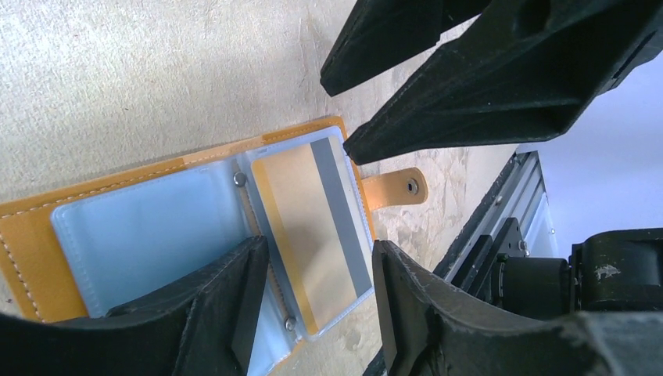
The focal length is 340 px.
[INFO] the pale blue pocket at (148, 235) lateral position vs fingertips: Left by 5.6 cm.
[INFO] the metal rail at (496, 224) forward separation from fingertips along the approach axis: 15.3 cm.
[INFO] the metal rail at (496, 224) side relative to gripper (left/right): Right.
